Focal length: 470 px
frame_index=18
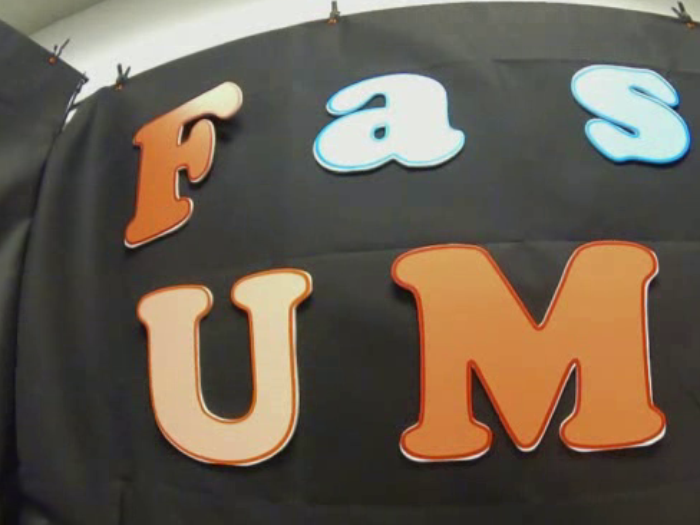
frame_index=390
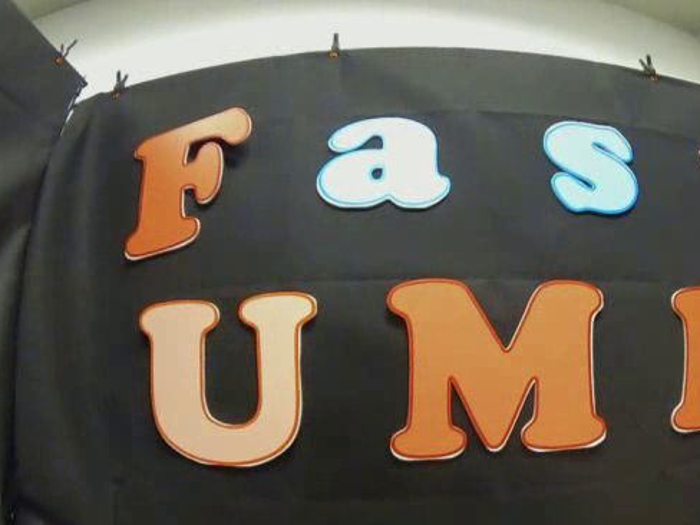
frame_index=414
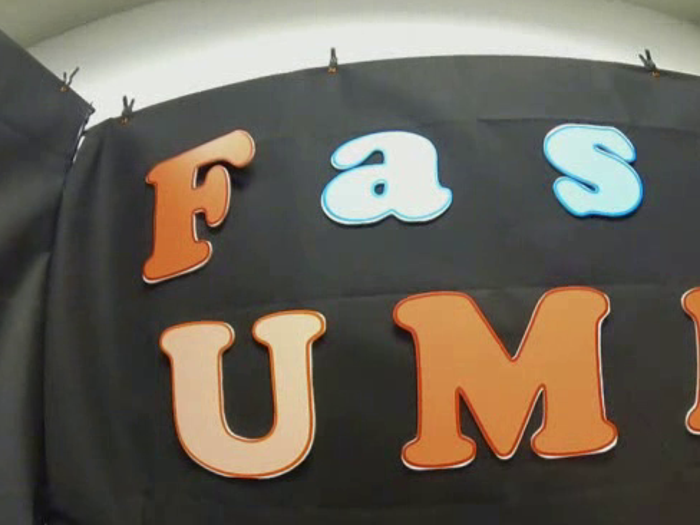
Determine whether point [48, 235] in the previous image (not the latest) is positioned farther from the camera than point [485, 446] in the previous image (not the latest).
yes
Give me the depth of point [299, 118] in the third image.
Depth: 95.2 centimeters.
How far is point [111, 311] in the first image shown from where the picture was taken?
73.7 centimeters, roughly.
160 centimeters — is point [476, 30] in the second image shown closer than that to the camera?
yes
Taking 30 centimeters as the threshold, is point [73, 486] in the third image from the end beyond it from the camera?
yes
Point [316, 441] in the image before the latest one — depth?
67.2 centimeters from the camera.
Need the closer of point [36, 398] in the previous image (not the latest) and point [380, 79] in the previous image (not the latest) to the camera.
Point [36, 398] in the previous image (not the latest) is nearer the lens.
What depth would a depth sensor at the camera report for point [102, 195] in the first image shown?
Its depth is about 83.2 centimeters.
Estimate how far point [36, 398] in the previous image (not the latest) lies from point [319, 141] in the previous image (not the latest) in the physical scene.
approx 75.4 centimeters
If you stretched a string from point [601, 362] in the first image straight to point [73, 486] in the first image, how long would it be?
My estimate is 86.6 centimeters.
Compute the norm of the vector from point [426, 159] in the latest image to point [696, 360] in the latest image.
roughly 66.5 centimeters
